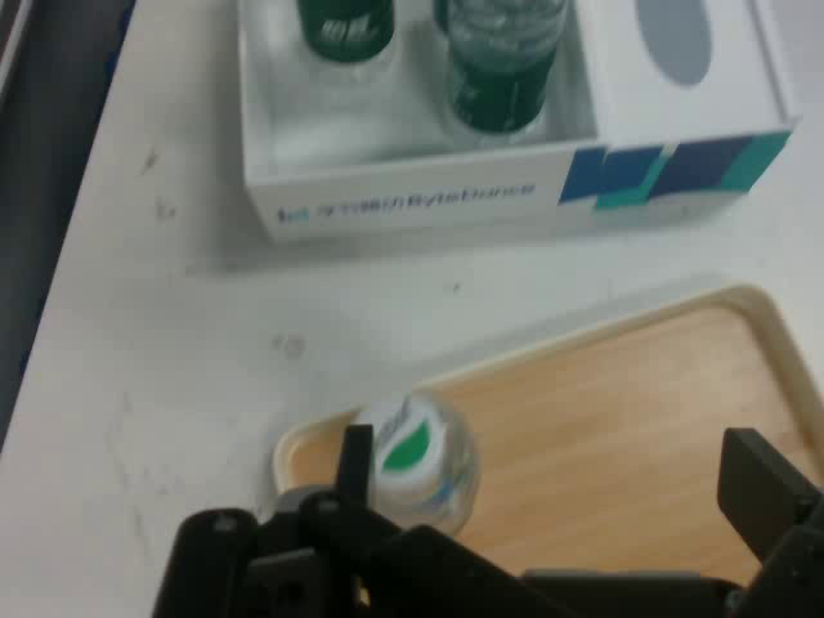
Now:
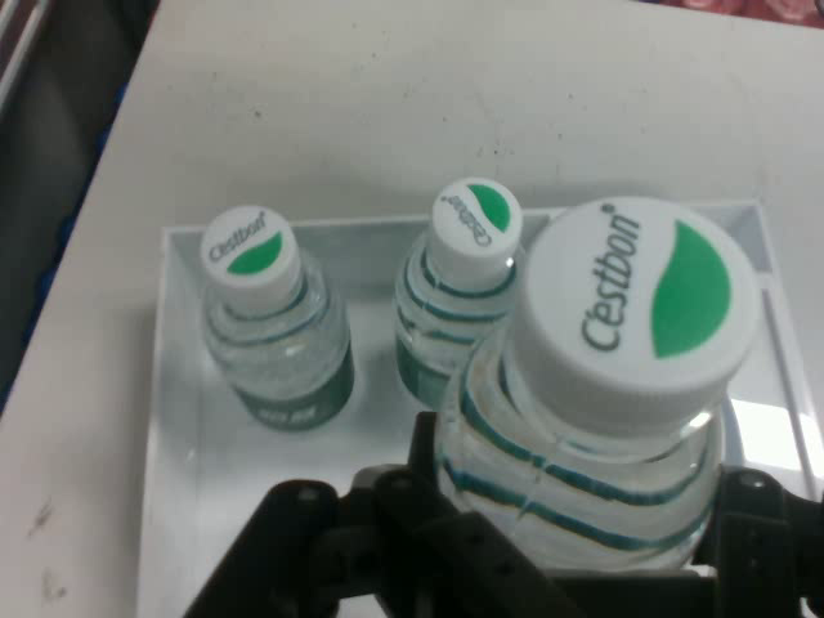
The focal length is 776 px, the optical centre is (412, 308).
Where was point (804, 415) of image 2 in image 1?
out of view
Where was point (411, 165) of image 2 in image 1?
out of view
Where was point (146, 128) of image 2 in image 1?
out of view
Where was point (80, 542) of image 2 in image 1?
[183, 176]
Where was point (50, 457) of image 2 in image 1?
[151, 118]
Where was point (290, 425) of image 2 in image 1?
[346, 52]
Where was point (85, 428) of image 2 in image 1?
[176, 95]
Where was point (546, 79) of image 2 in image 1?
out of view
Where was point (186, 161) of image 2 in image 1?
out of view
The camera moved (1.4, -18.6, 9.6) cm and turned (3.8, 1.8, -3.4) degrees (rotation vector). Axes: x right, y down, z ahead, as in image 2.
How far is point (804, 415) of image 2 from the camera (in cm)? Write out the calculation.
Match in image 1: out of view, so can't triangulate
Depth: about 36.4 cm
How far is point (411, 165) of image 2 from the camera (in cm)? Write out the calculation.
Match in image 1: out of view, so can't triangulate
Depth: about 50.0 cm
